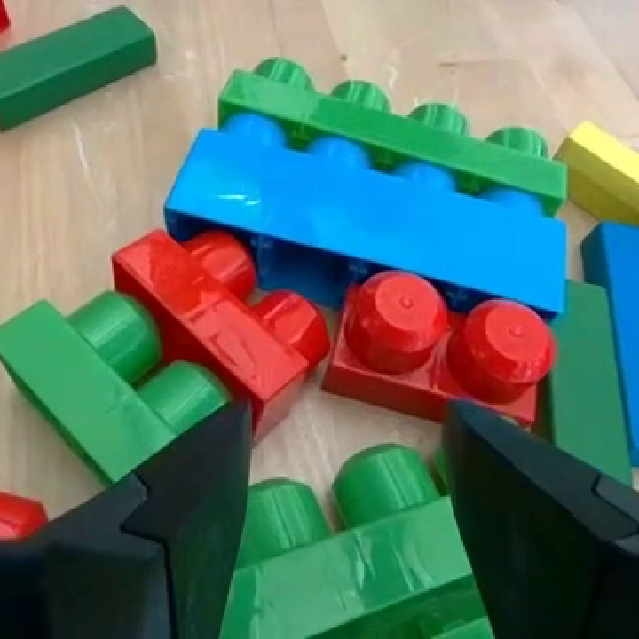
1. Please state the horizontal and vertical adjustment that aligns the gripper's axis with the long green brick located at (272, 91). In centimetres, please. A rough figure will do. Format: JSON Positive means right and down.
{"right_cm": -2, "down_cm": -6}
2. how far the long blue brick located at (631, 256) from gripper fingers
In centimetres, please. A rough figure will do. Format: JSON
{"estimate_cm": 16}
